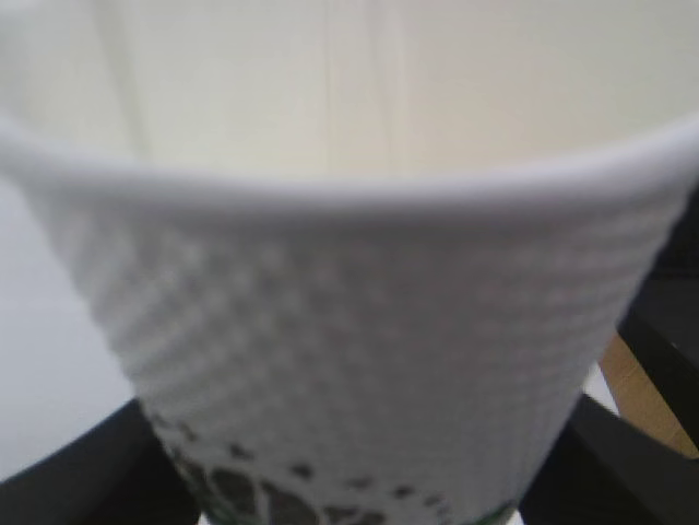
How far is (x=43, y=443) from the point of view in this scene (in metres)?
0.277

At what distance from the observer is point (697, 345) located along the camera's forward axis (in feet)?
1.073

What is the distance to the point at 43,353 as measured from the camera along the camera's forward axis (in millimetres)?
330

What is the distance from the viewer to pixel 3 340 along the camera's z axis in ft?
1.122

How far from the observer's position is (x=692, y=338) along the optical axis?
33.1cm

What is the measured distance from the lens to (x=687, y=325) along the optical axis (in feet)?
1.117

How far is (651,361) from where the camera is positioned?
329 mm

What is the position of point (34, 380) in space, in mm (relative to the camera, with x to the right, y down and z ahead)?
(-182, 78, 313)

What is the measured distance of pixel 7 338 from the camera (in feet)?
1.124

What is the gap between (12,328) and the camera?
0.350 metres
